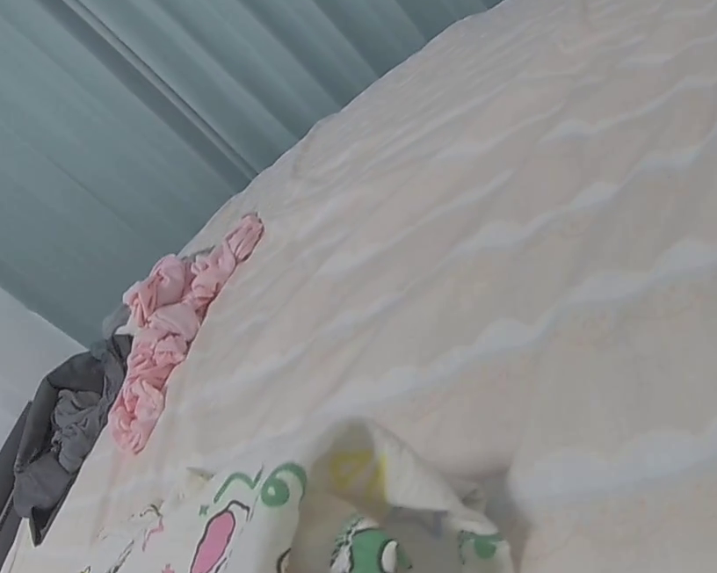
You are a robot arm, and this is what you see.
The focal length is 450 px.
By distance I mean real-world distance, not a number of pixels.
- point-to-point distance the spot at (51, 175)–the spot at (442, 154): 200.0 cm
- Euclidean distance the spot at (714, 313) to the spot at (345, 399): 18.2 cm
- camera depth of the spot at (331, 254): 41.3 cm
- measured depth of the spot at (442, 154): 40.0 cm
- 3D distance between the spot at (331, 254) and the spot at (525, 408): 27.8 cm
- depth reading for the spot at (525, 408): 15.9 cm
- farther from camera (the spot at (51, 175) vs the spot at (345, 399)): the spot at (51, 175)
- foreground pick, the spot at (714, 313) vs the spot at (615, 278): the spot at (714, 313)
